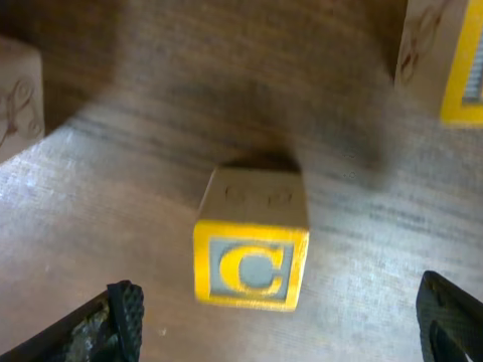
Does moving the yellow-faced cube near (252,227) rightward, as the camera sees it, eat into the gap between it and the butterfly engraving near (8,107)?
Answer:
no
Splitting the image with a vertical line between the yellow-faced cube near (252,227) and the butterfly engraving, is the yellow-faced cube near (252,227) in the right or left part?
Answer:
right
